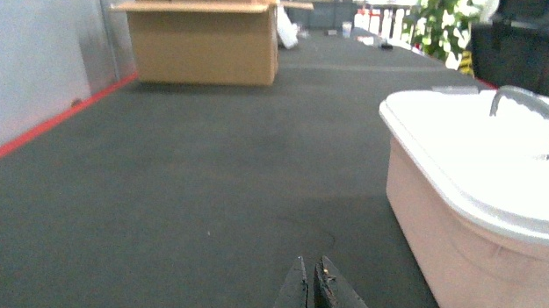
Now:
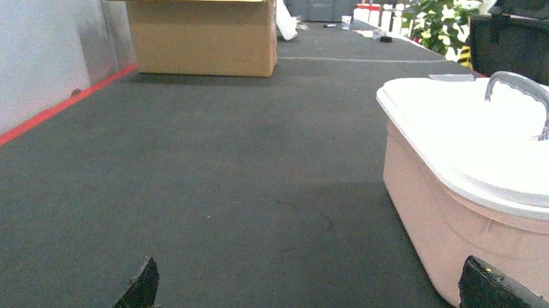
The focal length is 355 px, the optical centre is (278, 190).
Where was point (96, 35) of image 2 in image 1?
[96, 45]
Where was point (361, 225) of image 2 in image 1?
[364, 241]
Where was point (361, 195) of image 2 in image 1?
[364, 209]
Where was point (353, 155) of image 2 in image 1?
[355, 168]
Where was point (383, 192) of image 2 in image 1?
[386, 207]
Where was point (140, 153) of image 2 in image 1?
[140, 165]
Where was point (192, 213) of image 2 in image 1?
[192, 229]
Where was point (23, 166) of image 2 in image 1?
[21, 179]
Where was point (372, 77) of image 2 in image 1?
[373, 86]
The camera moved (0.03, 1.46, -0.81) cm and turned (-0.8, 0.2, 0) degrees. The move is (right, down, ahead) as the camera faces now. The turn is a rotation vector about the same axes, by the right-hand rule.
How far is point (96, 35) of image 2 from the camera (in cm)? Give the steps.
In image 1: (96, 45)
Lens distortion: small
Corrected for the turn = (96, 45) rotated by (0.8, -0.2, 0) degrees = (93, 39)
Disparity in y = 39 − 35 = 4 px, too small to triangulate
Depth by eye ≈ 108.5 cm
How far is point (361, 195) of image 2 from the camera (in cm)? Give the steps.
In image 1: (364, 209)
Lens distortion: small
Corrected for the turn = (364, 209) rotated by (0.8, -0.2, 0) degrees = (363, 204)
Disparity in y = 204 − 195 = 9 px, too small to triangulate
Depth by eye ≈ 54.1 cm
